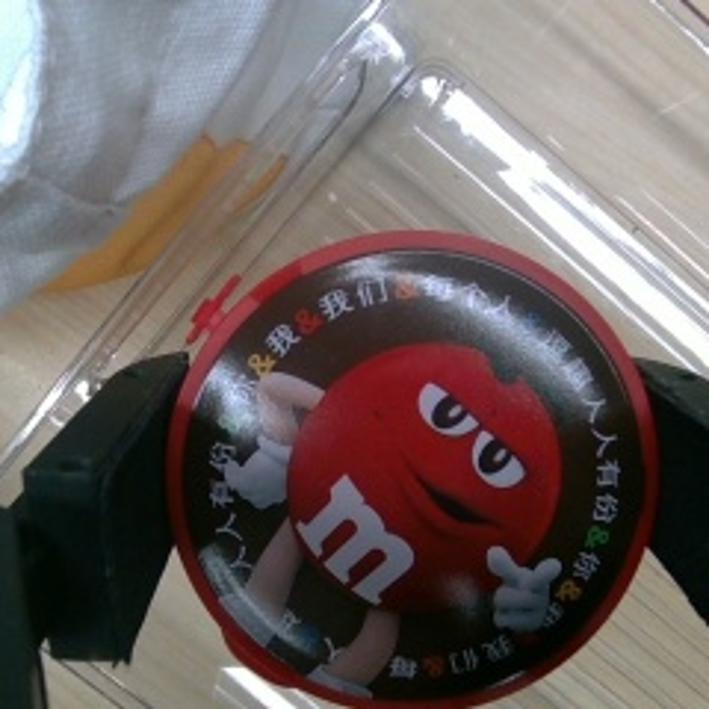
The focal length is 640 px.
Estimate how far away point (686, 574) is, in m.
0.074
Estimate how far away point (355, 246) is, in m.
0.069
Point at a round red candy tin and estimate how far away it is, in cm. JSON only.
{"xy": [415, 438], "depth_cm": 6.8}
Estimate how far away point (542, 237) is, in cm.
18.7
